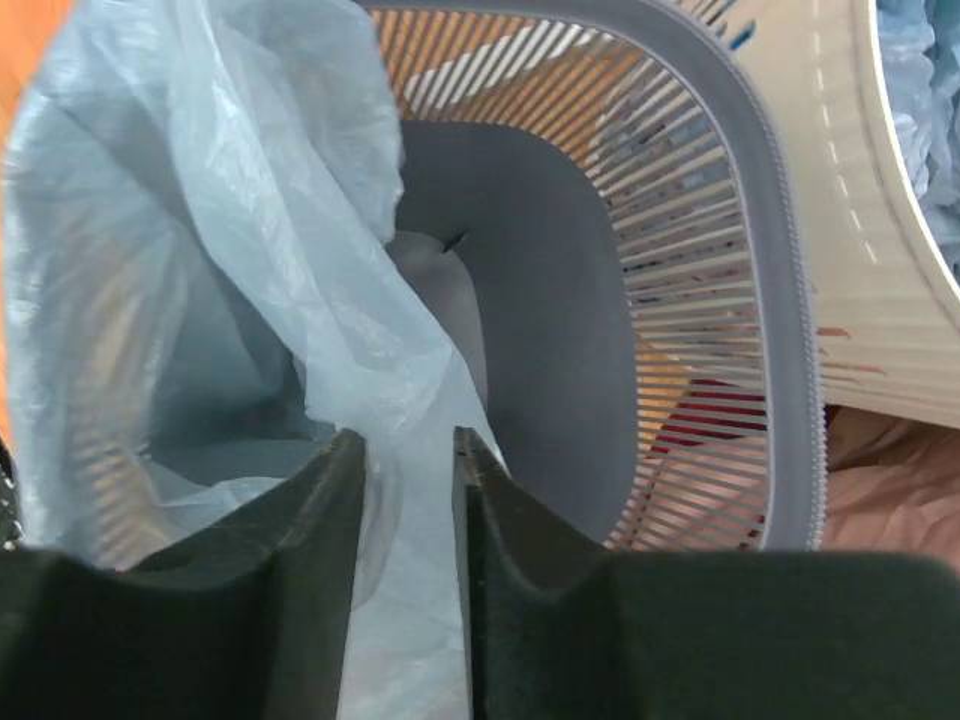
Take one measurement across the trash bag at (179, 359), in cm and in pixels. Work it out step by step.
True span ≈ 11.4 cm
Edges: (8, 362), (459, 355)
Span in pixels = √((459 - 8)² + (362 - 355)²) = 451 px
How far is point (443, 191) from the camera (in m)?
0.359
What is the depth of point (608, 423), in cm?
33.7
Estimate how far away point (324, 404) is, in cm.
16.0
